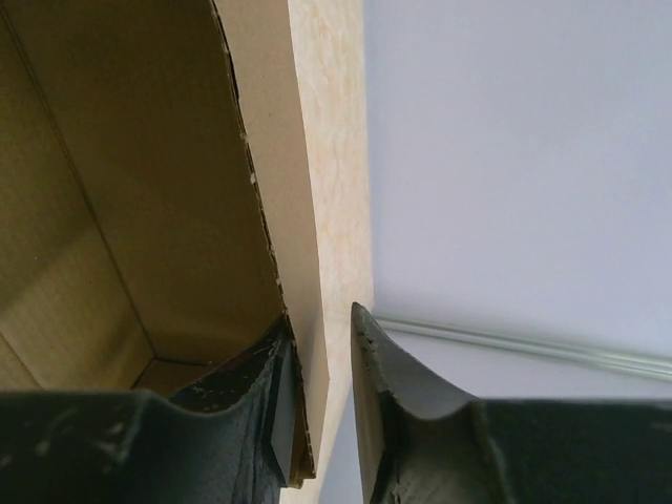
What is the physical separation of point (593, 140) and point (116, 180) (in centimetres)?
58.9

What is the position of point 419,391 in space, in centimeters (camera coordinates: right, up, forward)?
(1.5, -2.5, 7.5)

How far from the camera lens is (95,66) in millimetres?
134

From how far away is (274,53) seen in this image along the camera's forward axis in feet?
0.333

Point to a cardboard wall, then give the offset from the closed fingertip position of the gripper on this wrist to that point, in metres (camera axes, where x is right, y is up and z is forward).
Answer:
(137, 179), offset (-0.072, 0.049, 0.007)

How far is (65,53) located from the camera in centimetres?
13.3

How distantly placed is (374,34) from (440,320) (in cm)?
56.9

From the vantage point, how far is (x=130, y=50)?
0.131 m

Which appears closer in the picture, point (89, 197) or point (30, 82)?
point (30, 82)

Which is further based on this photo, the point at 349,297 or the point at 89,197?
the point at 349,297

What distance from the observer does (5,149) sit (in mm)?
127

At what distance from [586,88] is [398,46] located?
9.46 inches

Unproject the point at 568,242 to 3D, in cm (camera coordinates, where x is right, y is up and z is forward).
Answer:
(37.2, 2.1, 65.4)

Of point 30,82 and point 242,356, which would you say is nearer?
point 242,356

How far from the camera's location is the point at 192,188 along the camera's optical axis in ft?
0.519

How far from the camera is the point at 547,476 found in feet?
0.098

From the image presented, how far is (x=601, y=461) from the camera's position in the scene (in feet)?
0.101

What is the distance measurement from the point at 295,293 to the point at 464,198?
23.22 inches
